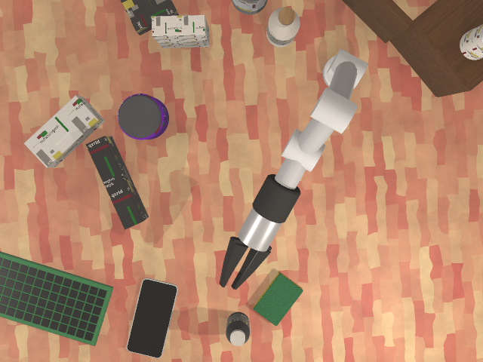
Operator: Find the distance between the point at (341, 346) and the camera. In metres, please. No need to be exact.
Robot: roughly 1.7 m
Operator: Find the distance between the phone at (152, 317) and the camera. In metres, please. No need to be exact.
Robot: roughly 1.7 m
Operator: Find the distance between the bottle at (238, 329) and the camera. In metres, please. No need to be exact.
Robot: roughly 1.6 m
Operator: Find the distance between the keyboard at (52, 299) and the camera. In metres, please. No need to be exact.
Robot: roughly 1.7 m
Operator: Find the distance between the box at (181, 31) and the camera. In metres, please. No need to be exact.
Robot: roughly 1.4 m
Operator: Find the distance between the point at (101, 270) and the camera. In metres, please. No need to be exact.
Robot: roughly 1.7 m
